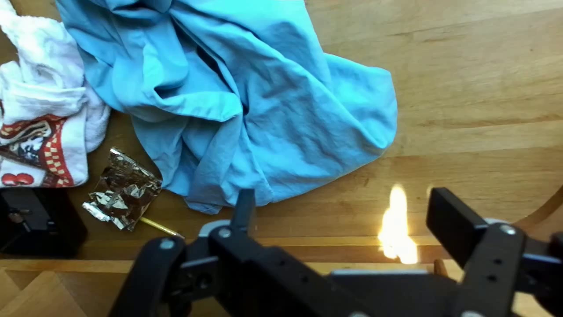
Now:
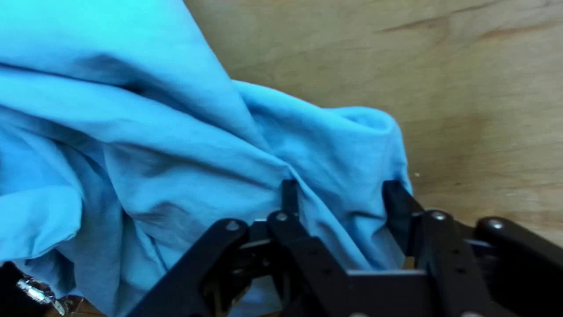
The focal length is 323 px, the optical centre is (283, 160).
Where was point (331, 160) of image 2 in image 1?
[363, 86]
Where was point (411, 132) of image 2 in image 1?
[394, 80]
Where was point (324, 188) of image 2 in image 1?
[358, 100]
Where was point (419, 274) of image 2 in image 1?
on the gripper
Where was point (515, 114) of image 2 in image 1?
[434, 73]
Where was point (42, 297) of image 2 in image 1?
[104, 216]
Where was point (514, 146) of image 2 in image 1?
[433, 88]
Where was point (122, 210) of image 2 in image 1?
[244, 115]
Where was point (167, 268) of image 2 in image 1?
[255, 156]
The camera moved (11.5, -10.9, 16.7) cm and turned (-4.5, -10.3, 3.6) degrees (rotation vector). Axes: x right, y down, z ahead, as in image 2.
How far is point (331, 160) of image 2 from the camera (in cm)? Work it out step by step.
Same point in image 1: (363, 86)
Lens distortion: small
Corrected for the turn = (363, 86) rotated by (4.5, 10.3, -3.6) degrees = (425, 46)
Disparity in y = 46 - 160 = -114 px
Pixels from centre = 46 - 160 = -114 px
Depth = (focal length × move down - pixels from centre × move ahead) / disparity = (323 × (-10.9) - (-114) × 16.7) / (-114) = (-3520.7 - (-1903.8)) / (-114) = -1616.9 / (-114) = 14.2 cm
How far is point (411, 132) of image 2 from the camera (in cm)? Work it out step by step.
Same point in image 1: (394, 80)
Lens distortion: small
Corrected for the turn = (394, 80) rotated by (4.5, 10.3, -3.6) degrees = (461, 35)
Disparity in y = 35 - 132 = -97 px
Pixels from centre = 35 - 160 = -125 px
Depth = (focal length × move down - pixels from centre × move ahead) / disparity = (323 × (-10.9) - (-125) × 16.7) / (-97) = (-3520.7 - (-2087.5)) / (-97) = -1433.2 / (-97) = 14.8 cm
